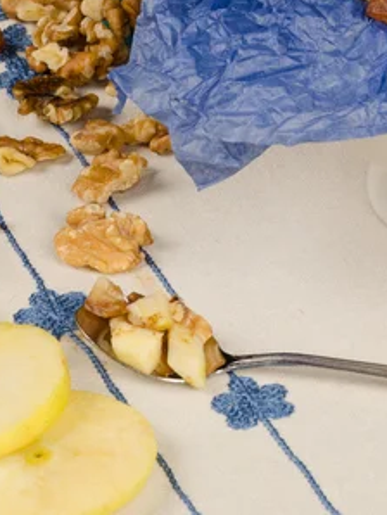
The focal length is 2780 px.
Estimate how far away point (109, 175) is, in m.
0.922
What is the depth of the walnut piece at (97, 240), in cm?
89.7
